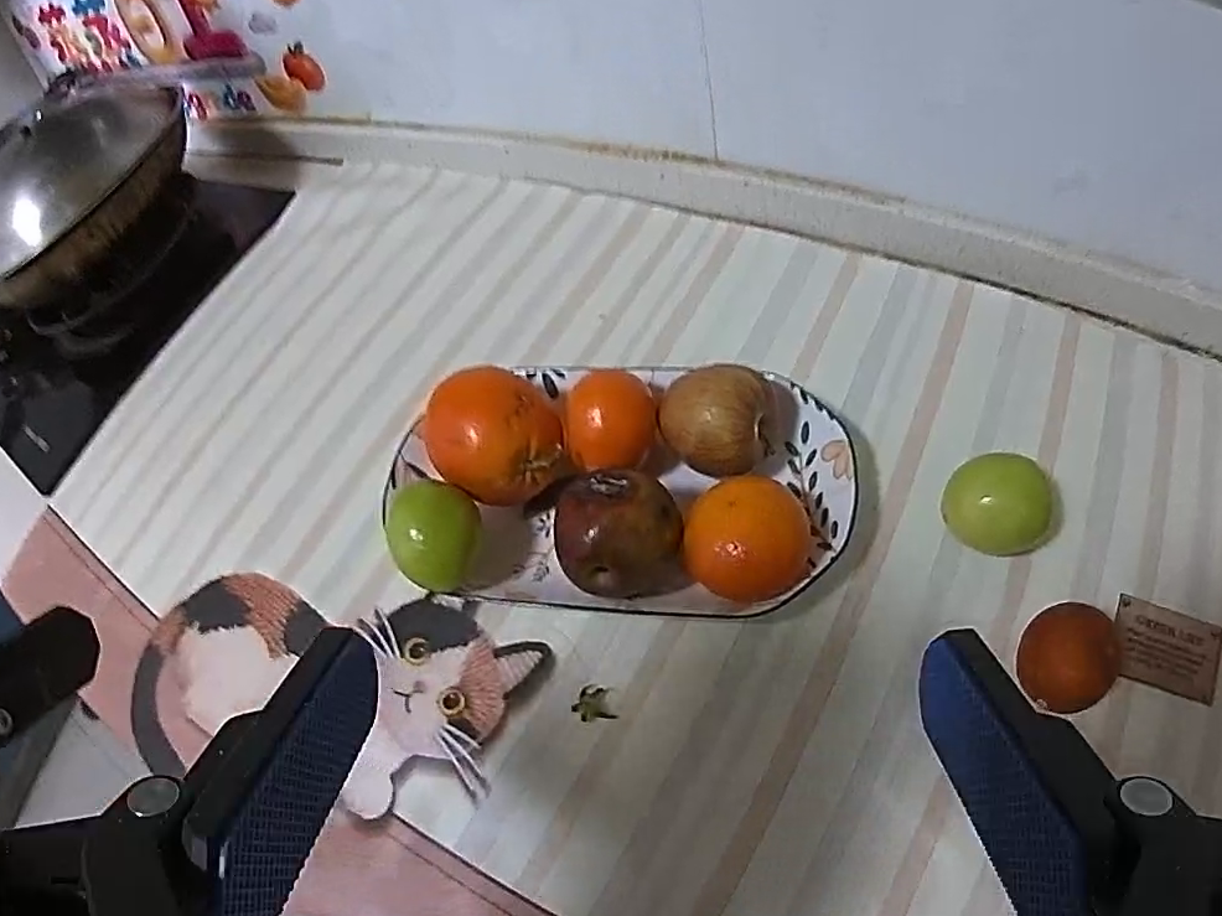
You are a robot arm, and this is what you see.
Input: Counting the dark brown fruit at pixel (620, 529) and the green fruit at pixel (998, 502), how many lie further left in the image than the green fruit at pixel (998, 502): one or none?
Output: One.
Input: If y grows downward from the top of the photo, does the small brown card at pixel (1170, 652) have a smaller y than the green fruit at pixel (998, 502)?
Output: No.
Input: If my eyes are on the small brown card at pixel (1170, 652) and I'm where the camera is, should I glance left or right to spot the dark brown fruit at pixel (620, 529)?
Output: Left.
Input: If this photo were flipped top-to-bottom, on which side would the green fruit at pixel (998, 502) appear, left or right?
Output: Right.
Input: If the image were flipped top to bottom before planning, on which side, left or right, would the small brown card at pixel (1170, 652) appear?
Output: Right.
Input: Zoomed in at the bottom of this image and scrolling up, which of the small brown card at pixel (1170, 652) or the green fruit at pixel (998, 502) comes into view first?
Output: The small brown card.
